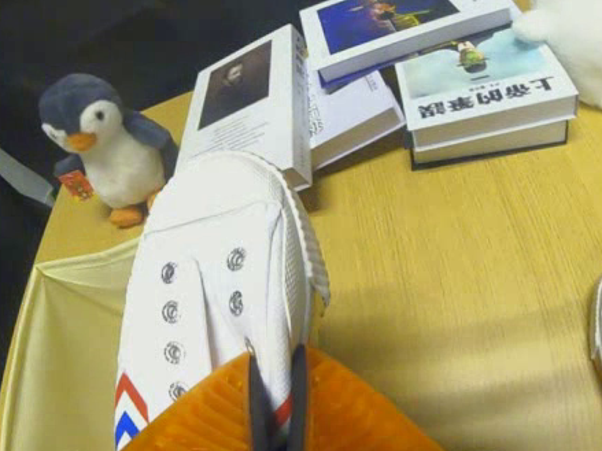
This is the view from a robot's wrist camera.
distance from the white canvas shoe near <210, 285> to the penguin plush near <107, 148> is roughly 0.427 meters
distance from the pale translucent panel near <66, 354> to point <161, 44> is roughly 0.655 meters
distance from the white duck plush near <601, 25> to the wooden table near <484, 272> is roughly 0.288 meters
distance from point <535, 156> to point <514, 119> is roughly 0.058 meters
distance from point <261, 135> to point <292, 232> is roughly 0.315 meters
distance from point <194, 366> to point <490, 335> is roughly 0.277 meters
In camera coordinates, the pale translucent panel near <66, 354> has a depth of 0.340 meters.
